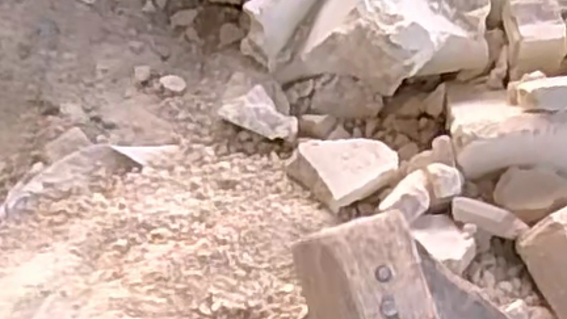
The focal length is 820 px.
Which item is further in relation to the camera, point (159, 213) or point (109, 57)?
point (109, 57)

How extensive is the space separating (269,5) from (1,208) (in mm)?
296

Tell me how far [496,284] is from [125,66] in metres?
0.422

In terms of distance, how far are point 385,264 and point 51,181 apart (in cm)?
43.1

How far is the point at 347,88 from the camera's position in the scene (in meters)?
0.784

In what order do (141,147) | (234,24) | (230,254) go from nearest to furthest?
1. (230,254)
2. (141,147)
3. (234,24)

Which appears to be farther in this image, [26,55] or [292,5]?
[26,55]

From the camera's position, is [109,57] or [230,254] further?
[109,57]

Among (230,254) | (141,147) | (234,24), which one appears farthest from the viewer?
(234,24)

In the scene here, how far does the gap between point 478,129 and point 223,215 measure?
226 millimetres

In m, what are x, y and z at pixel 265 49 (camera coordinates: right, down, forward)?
(-0.015, -0.103, 0.779)

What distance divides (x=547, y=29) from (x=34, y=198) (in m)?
0.481

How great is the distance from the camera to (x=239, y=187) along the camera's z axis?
2.354 feet

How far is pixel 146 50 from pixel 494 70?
0.348m

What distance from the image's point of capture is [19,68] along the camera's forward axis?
855 mm

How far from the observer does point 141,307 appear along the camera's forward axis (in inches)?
24.96

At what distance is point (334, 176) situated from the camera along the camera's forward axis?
702 mm

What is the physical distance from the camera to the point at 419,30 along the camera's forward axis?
707 mm

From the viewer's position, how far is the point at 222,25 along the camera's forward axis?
854mm

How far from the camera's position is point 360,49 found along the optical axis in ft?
2.411

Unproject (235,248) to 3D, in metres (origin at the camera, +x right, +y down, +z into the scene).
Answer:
(-0.038, 0.072, 0.669)

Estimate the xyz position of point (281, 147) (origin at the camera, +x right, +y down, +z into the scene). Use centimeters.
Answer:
(-0.1, -1.1, 76.4)

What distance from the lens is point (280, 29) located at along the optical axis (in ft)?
2.543
